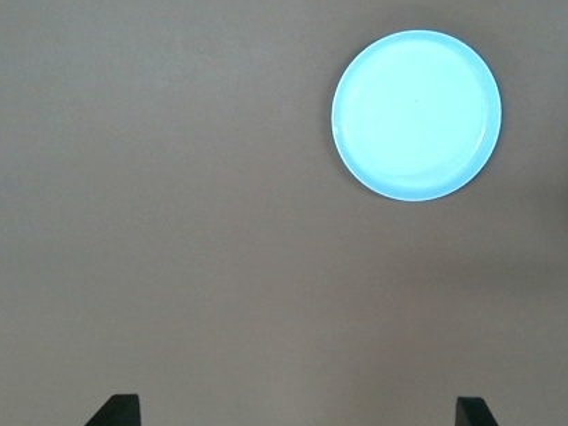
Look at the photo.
width of the light blue plate near (417,102)?
(1) 0.107 meters (2) 0.185 meters

2

what is distance of the light blue plate near (417,102) to the camera
(1) 0.597 meters (2) 0.326 meters

1

